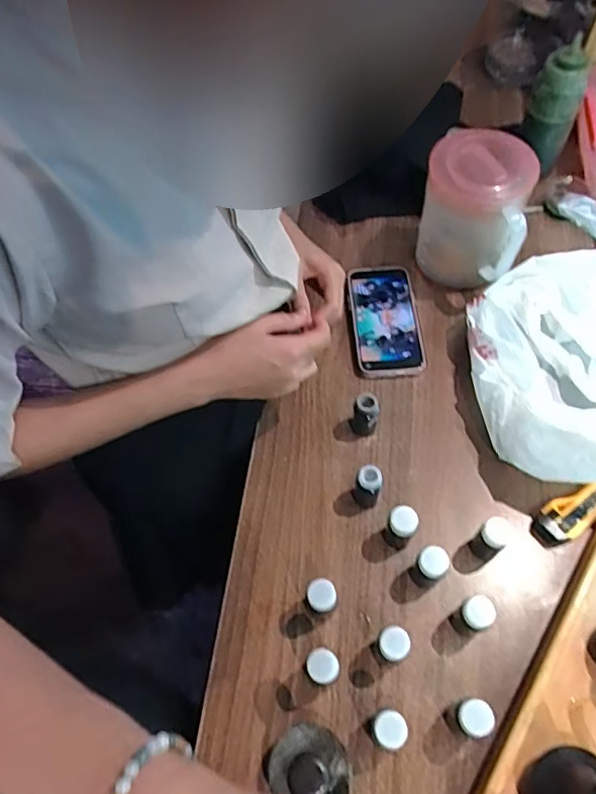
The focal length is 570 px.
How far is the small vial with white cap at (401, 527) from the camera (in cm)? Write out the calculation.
Edges: (410, 506), (390, 546)
Real size across the line of sight ≈ 4.4 cm
Apparent size = √((410 − 390)² + (546 − 506)²) = 45 px
Depth = focal length × real size ÷ apparent size = 570 × 4.4 ÷ 45 = 55.7 cm
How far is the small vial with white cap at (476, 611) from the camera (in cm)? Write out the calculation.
Edges: (450, 615), (496, 615)
Real size across the line of sight ≈ 4.2 cm
Apparent size = 496 − 450 = 46 px
Depth = focal length × real size ÷ apparent size = 570 × 4.2 ÷ 46 = 52.0 cm
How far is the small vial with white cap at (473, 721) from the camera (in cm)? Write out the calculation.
Edges: (445, 718), (496, 718)
Real size across the line of sight ≈ 4.2 cm
Apparent size = 496 − 445 = 51 px
Depth = focal length × real size ÷ apparent size = 570 × 4.2 ÷ 51 = 46.9 cm
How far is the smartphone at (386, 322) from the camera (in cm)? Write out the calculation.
Edges: (377, 268), (393, 377)
Real size across the line of sight ≈ 14.0 cm
Apparent size = √((393 − 377)² + (377 − 268)²) = 110 px
Depth = focal length × real size ÷ apparent size = 570 × 14.0 ÷ 110 = 72.5 cm
